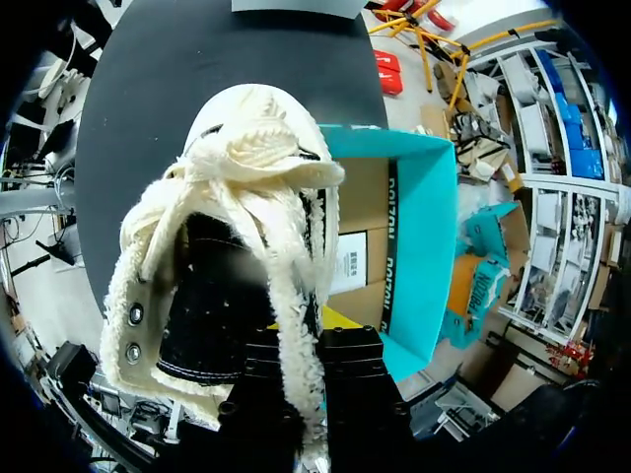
### Between the shoebox at 425,226 and point 237,173, what's closest to the camera?
point 237,173

### Between point 476,134 and point 295,66, what's closest to the camera?
point 295,66

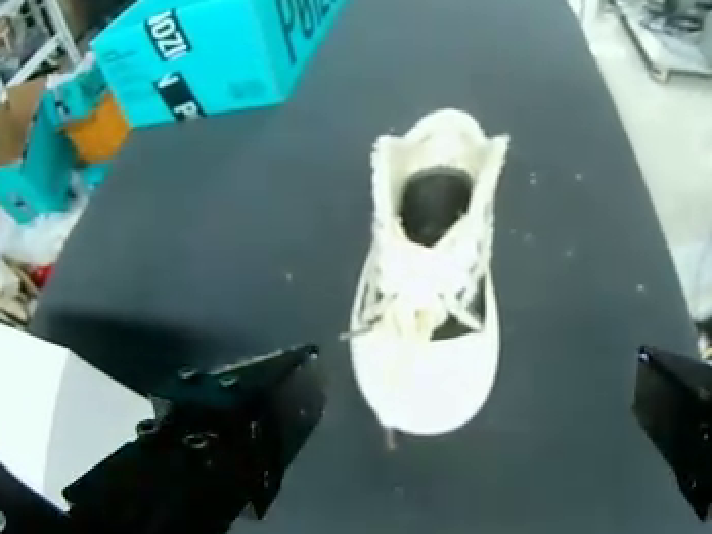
### Between point 498,471 and point 271,217, what's closest to the camera?
point 498,471

### Between point 543,324 and the shoe at 428,273, what's closest to the camera?
shoe at 428,273

